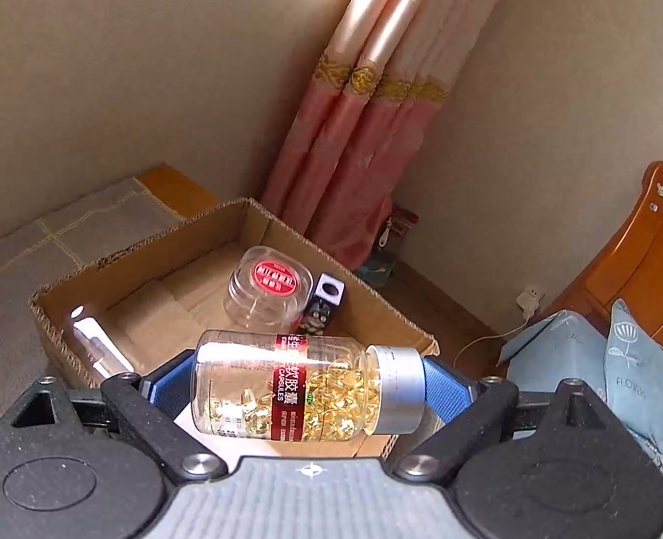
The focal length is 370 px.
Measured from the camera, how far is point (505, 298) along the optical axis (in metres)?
1.325

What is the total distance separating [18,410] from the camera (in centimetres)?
5.8

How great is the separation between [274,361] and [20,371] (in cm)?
26.0

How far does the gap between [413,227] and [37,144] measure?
1256 millimetres

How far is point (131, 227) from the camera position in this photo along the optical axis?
0.369 metres

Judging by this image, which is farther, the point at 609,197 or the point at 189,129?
the point at 609,197

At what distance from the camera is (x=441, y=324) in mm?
1389

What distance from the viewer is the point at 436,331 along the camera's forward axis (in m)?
1.356

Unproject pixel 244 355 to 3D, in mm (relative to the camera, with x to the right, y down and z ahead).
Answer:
(-28, 28, 115)

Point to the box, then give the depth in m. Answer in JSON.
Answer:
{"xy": [76, 298], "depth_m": 0.232}

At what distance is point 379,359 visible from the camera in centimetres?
12.2

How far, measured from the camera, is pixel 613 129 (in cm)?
88.0

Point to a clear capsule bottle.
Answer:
(294, 388)

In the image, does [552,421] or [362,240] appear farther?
[362,240]

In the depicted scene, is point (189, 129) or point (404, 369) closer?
point (404, 369)

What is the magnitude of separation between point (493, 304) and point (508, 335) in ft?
0.476

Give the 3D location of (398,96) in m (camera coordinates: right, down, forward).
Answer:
(0.136, -0.346, 0.676)

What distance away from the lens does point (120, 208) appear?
1.251 ft

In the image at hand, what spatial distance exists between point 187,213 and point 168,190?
0.178 feet
